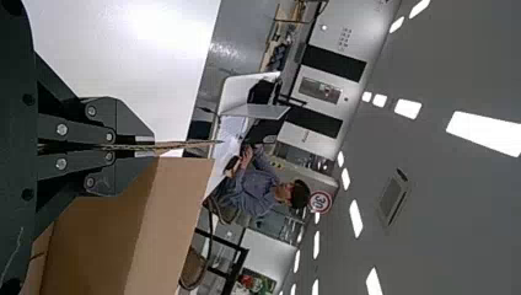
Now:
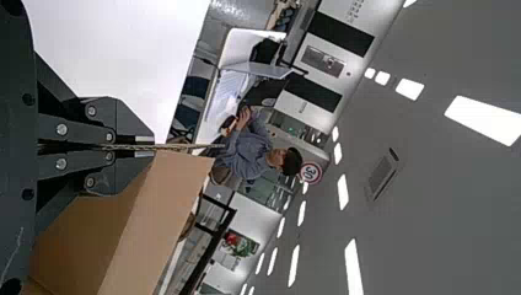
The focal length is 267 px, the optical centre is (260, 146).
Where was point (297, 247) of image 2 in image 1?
[316, 282]
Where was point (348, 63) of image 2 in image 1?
[344, 89]
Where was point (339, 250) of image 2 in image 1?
[360, 281]
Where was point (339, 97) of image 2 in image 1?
[340, 123]
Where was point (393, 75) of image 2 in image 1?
[390, 97]
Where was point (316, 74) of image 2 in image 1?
[315, 103]
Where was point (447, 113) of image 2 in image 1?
[449, 129]
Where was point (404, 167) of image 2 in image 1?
[414, 187]
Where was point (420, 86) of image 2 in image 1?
[418, 105]
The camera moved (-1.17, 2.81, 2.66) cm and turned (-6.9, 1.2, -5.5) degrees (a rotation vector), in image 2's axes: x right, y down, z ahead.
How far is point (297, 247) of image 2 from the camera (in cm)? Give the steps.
Match in image 1: (316, 282)
Lens distortion: small
Without the rotation = (316, 282) rotated by (6.9, -1.2, 5.5) degrees = (296, 247)
Parallax in x = 296 − 297 = -1 px, too small to triangulate
Depth ≈ 711.2 cm
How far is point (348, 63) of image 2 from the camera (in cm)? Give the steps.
Match in image 1: (344, 89)
Lens distortion: small
Without the rotation = (344, 89) rotated by (6.9, -1.2, 5.5) degrees = (347, 63)
Parallax in x = 347 − 348 = -1 px, too small to triangulate
Depth ≈ 996.2 cm
